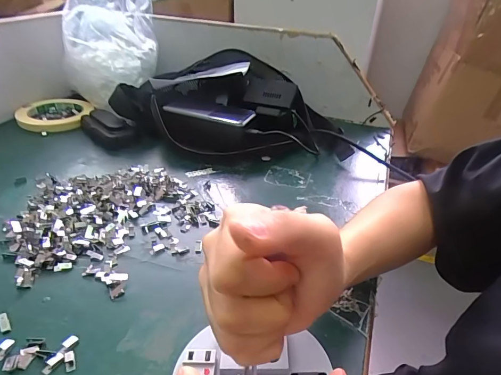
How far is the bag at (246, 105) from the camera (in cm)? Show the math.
Opposite edges: (112, 109), (324, 117)
Real span ≈ 31.9 cm
Span in pixels = √((324 − 112)² + (117 − 109)²) = 212 px
Focal length ≈ 350 px
Distance from the camera = focal length × real span / span in pixels = 350 × 31.9 / 212 = 52.7 cm
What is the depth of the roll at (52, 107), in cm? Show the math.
Opposite edges: (14, 114), (88, 114)
Real span ≈ 11.9 cm
Span in pixels = 88 − 14 = 74 px
Distance from the camera = focal length × real span / span in pixels = 350 × 11.9 / 74 = 56.3 cm
